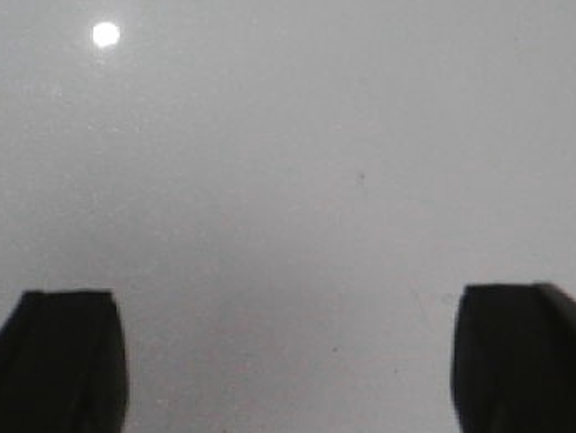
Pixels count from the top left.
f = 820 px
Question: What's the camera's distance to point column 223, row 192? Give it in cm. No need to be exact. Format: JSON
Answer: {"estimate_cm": 36}

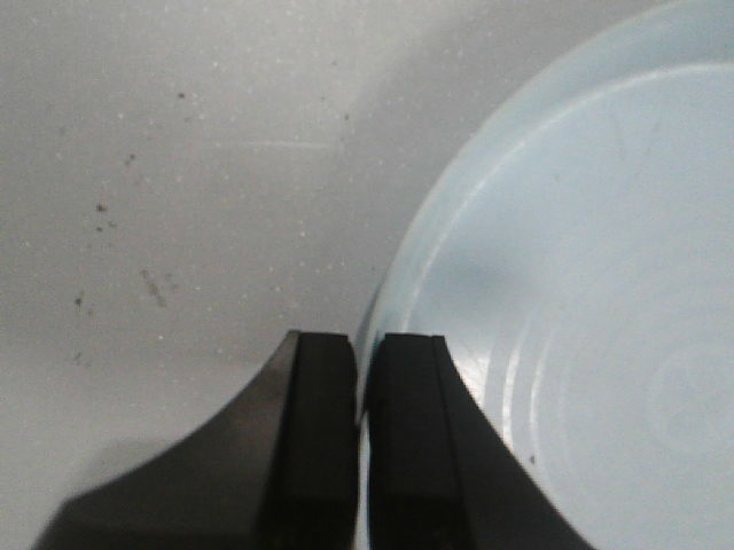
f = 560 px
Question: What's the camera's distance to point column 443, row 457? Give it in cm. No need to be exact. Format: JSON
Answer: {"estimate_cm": 8}

